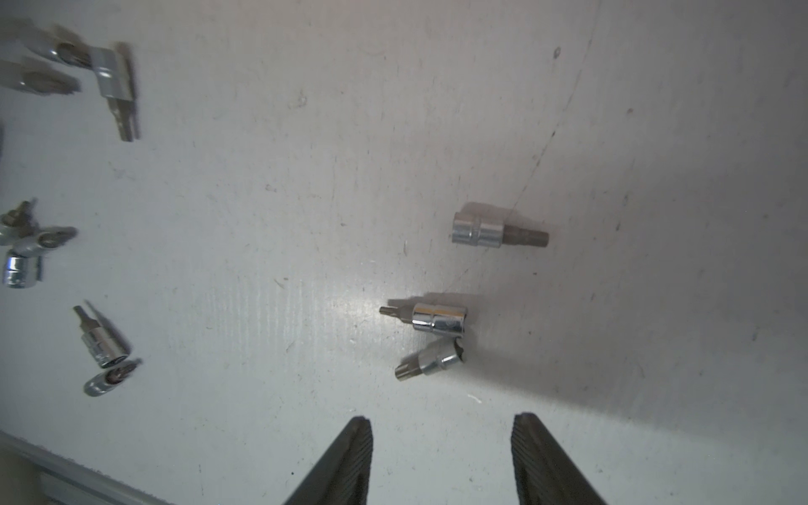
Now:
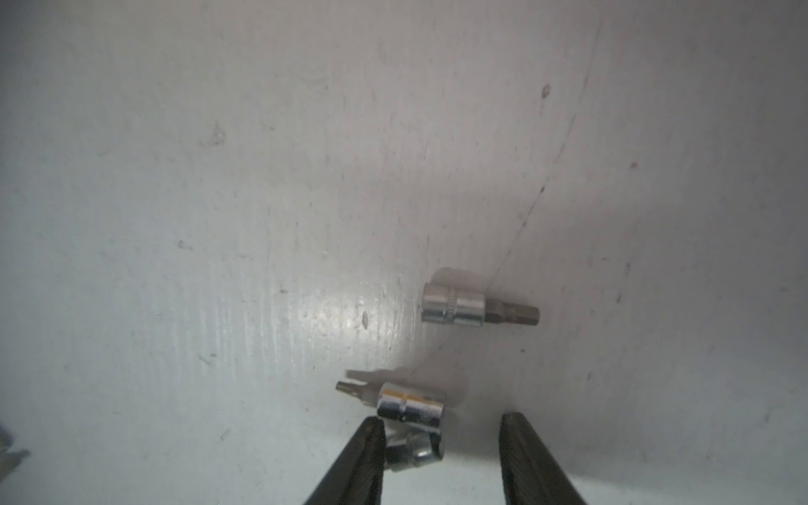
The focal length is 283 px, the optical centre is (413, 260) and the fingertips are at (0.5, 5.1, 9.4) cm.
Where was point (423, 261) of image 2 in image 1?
[455, 196]
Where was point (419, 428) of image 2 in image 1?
[446, 335]
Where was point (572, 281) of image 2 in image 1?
[577, 210]
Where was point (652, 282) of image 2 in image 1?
[647, 211]
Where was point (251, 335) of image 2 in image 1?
[315, 261]
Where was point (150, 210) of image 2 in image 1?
[247, 161]
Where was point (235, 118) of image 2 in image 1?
[315, 86]
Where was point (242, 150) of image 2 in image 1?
[319, 110]
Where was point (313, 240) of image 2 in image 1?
[369, 181]
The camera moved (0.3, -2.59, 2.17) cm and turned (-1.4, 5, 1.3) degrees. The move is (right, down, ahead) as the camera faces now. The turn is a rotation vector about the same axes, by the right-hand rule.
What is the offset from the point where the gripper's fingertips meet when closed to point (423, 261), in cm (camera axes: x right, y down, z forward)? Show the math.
In image 1: (455, 196)
Lens distortion: small
Without the rotation = (455, 196) rotated by (1.4, -5, -1.3) degrees = (429, 189)
Shift in y = 189 − 261 = -72 px
Pixels from centre = 189 − 260 = -71 px
Depth = (focal length × move down − pixels from centre × move ahead) ÷ shift = (283 × (-2.59) − (-71) × 2.17) ÷ (-72) = (-732.97 − (-154.07)) ÷ (-72) = -578.9 ÷ (-72) = 8.0 cm
Right of the camera = (x − centre x) × depth ÷ focal length = (423 − 413) × 8.0 ÷ 283 = 0.3 cm
Down from the camera = (y − centre y) × depth ÷ focal length = (261 − 260) × 8.0 ÷ 283 = 0.0 cm
From the fingertips = (right, down, depth) − fingertips = (0.3, 0.0, 8.0) − (0.5, 5.1, 9.4) = (-0.2, -5.1, -1.4) cm
Would closing now pinch that exact spot? no
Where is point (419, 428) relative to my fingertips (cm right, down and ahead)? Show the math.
In image 1: (446, 335)
Lens distortion: small
Without the rotation = (446, 335) rotated by (1.4, -5, -1.3) degrees = (423, 327)
Shift in y = 327 − 428 = -101 px
Pixels from centre = 327 − 260 = 67 px
Depth = (focal length × move down − pixels from centre × move ahead) ÷ shift = (283 × (-2.59) − 67 × 2.17) ÷ (-101) = (-732.97 − 145.39) ÷ (-101) = -878.36 ÷ (-101) = 8.7 cm
Right of the camera ≈ 0.2 cm
Down from the camera ≈ 4.8 cm
From the fingertips = (right, down, depth) − fingertips = (0.2, 4.8, 8.7) − (0.5, 5.1, 9.4) = (-0.3, -0.3, -0.7) cm
Would closing now pinch that exact spot? yes
